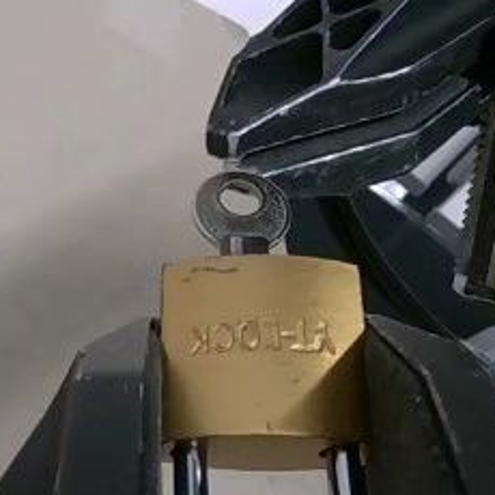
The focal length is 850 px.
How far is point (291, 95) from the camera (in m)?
0.125
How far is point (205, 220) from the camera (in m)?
0.114
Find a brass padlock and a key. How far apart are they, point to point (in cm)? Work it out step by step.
Brass padlock: at (261, 373), depth ≈ 9.6 cm
Key: at (237, 207), depth ≈ 11.8 cm
Offset across the image ≈ 2.1 cm
Depth offset = 11.8 - 9.6 = 2.2 cm
Total distance = √(offset across the image² + depth offset²) = √(2.1² + 2.2²) = 3.0 cm
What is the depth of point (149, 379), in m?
0.088
